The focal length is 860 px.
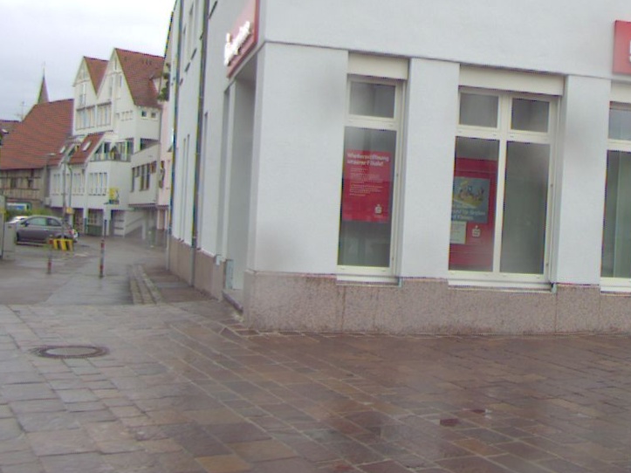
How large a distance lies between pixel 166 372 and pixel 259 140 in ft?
11.3

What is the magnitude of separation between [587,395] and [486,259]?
2.17 m

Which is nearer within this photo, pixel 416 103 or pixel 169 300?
pixel 416 103

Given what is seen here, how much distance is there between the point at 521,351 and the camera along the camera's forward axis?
10.9 m

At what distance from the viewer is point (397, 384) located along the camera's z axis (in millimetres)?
10511

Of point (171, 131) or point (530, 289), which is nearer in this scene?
point (530, 289)

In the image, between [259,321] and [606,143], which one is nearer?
[259,321]

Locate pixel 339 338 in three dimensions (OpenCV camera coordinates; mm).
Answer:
(303, 1169, 10304)

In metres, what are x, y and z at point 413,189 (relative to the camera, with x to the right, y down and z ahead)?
(1.21, -0.56, 10.51)

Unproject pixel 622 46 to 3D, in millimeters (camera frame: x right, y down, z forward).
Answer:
(3997, -2370, 10951)

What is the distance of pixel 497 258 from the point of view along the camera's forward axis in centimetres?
1139

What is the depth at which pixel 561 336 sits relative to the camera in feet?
35.9

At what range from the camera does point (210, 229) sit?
14190 mm

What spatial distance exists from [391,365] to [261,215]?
2.37 metres

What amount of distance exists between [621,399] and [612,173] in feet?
9.76

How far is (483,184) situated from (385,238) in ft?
5.13

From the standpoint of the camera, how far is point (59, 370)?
24.0 ft

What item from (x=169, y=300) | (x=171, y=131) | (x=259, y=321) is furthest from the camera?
(x=171, y=131)

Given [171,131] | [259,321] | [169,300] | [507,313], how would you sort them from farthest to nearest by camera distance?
[171,131] → [169,300] → [507,313] → [259,321]

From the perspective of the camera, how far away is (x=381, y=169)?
35.2ft

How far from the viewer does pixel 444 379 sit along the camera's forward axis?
35.1 ft

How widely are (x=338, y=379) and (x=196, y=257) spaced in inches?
237

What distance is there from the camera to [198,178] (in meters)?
17.4
